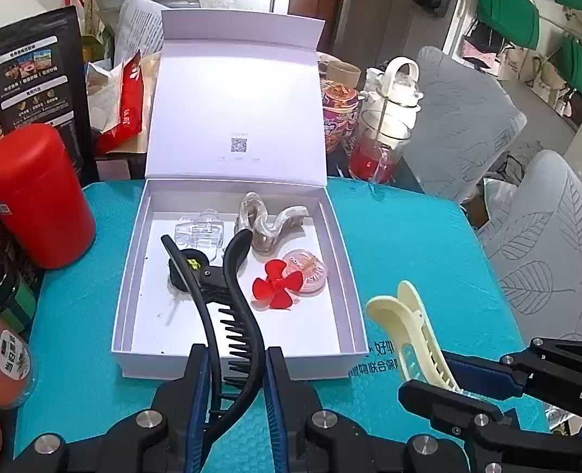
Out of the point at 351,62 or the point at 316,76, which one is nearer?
the point at 316,76

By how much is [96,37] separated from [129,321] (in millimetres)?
527

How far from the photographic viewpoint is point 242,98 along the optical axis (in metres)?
0.406

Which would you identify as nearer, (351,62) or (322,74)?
(322,74)

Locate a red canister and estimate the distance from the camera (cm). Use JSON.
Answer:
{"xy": [36, 196], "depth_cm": 25.1}

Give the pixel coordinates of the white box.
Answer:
(294, 366)

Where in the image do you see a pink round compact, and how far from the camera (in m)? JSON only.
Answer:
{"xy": [305, 270], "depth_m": 0.374}

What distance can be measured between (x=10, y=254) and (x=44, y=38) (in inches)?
10.35

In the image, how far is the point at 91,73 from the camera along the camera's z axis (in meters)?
0.373

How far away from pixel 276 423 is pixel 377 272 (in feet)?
1.168

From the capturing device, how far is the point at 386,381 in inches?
12.58

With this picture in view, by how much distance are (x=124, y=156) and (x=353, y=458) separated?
445 millimetres

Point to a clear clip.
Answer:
(199, 232)

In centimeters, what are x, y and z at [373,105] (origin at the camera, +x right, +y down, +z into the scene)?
(15.7, -24.0, 57.0)

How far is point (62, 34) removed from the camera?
26.6 cm

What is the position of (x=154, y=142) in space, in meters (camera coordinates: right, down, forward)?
(-0.161, -0.118, 0.372)

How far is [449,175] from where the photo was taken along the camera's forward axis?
29.58 inches

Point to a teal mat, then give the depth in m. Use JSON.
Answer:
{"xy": [414, 254], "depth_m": 0.450}

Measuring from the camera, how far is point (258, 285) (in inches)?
13.25

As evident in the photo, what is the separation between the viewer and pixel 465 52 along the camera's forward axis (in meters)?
1.488

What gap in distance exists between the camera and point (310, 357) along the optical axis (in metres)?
0.265

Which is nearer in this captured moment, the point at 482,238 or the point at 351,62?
the point at 482,238
